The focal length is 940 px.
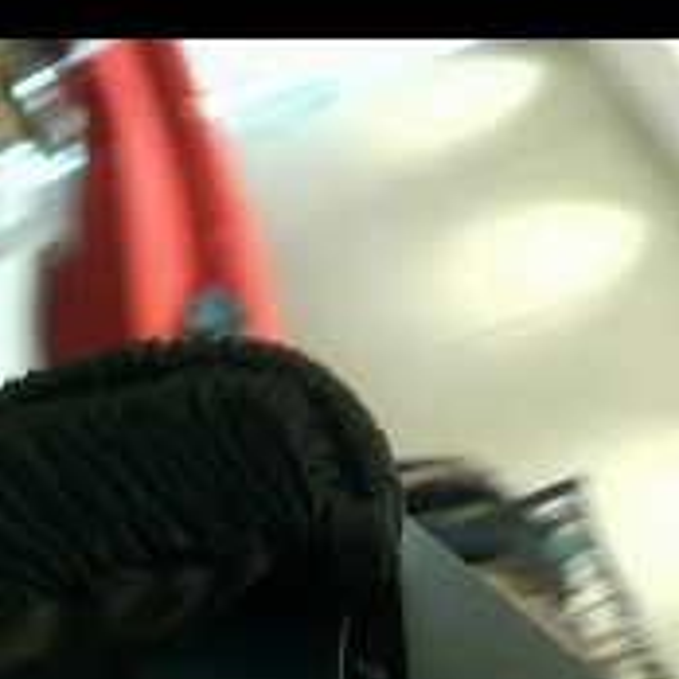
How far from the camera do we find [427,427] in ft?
11.96

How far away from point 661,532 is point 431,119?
2.18 meters

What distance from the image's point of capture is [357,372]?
3.82 meters

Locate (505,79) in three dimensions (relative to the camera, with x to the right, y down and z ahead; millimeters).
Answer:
(782, -1225, 4460)

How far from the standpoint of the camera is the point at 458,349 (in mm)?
3800

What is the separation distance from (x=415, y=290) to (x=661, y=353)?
1025 millimetres

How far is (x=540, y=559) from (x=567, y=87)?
10.853ft

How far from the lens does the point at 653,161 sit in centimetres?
410.6

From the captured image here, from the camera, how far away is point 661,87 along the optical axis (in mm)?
4175

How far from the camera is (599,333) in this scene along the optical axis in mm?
3722

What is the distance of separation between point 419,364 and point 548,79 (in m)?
1.60

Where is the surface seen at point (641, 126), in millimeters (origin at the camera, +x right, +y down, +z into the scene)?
(1351, -951, 4211)

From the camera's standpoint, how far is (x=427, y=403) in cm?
369.6

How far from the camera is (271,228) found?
4.24 meters

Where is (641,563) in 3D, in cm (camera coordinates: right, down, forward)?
(105.9, 78.6, 323.0)

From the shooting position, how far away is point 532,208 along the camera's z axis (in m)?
4.08

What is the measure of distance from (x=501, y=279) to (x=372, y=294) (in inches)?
21.45

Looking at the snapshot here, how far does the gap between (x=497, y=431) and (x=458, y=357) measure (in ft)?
1.20
